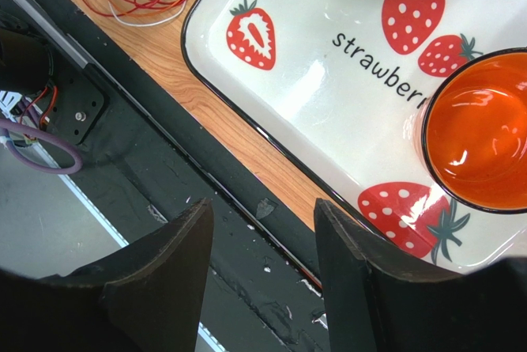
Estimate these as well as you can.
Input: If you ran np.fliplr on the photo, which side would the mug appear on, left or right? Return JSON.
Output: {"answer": "left"}
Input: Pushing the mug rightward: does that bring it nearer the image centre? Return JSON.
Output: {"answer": "no"}
